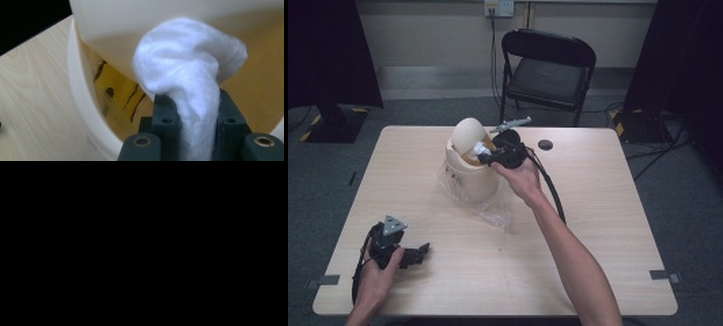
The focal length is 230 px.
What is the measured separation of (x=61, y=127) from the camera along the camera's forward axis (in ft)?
0.964

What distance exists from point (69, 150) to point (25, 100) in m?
0.115

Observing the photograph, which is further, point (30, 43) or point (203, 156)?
point (30, 43)

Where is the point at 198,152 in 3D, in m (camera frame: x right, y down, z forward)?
(0.020, 0.025, 0.078)

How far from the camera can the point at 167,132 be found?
0.075 metres

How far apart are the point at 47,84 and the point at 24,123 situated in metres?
0.062

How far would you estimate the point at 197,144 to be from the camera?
0.078m

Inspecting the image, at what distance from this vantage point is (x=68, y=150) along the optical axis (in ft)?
0.889

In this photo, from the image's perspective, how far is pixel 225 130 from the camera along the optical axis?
0.238 ft

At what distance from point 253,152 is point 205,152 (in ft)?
0.066

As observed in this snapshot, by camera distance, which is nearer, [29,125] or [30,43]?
[29,125]

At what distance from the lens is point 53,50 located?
39.0cm

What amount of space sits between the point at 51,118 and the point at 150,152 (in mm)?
268

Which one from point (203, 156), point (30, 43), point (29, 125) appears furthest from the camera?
point (30, 43)

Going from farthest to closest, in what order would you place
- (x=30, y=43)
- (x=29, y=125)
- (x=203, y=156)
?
1. (x=30, y=43)
2. (x=29, y=125)
3. (x=203, y=156)

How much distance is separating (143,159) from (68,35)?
1.243ft

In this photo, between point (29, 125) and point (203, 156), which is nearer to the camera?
point (203, 156)

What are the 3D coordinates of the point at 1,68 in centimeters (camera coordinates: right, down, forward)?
(-21.9, -1.8, 39.1)

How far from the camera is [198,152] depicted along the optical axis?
78 millimetres

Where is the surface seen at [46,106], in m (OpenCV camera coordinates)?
(-0.125, 0.036, 0.320)

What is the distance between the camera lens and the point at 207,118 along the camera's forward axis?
78 millimetres

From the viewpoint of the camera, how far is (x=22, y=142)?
294mm

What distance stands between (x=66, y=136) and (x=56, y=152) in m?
0.020
